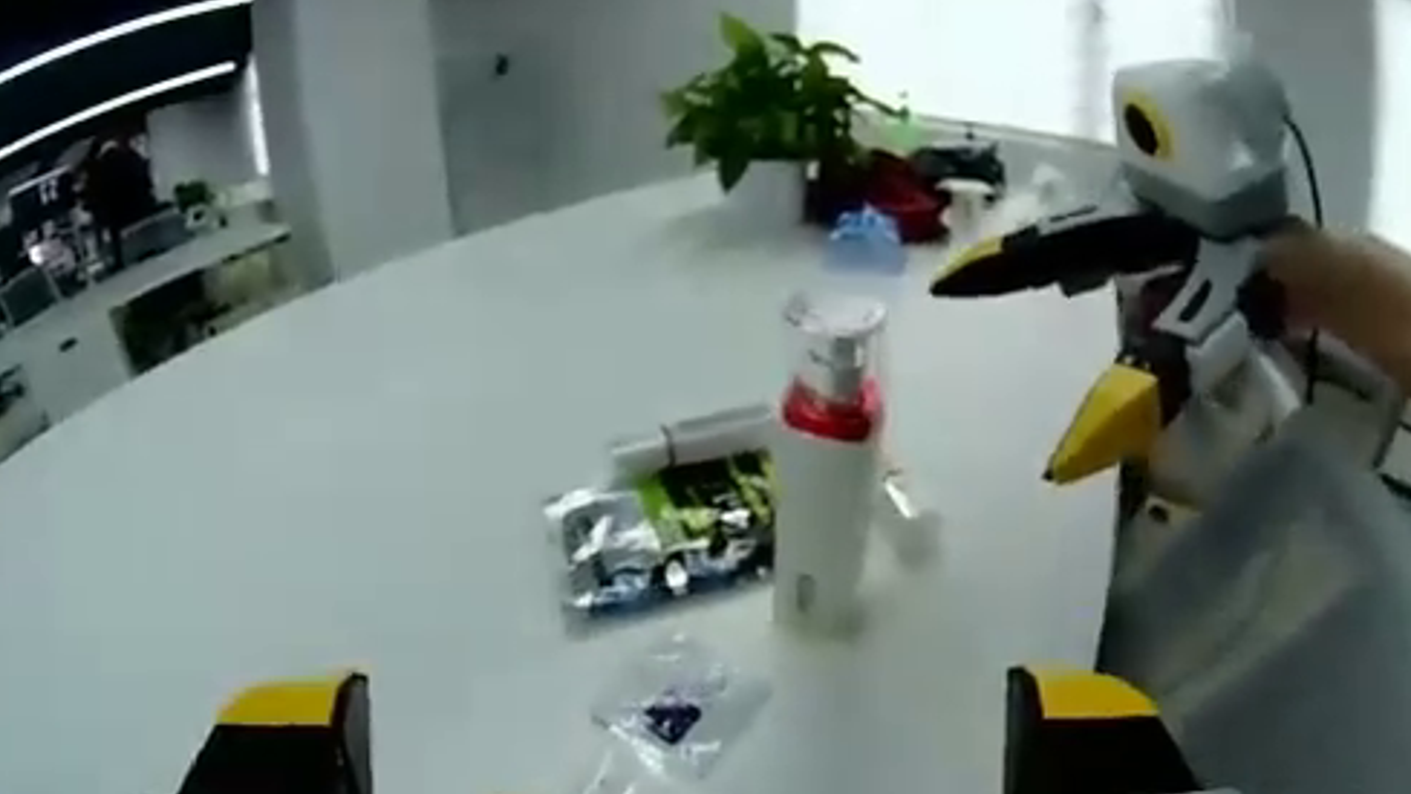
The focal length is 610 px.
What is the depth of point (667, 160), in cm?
257.4
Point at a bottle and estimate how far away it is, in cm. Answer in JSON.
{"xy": [829, 428], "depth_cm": 23.3}
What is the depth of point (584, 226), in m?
1.155
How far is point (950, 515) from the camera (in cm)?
36.0
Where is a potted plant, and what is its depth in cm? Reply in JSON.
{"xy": [777, 108], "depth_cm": 83.5}
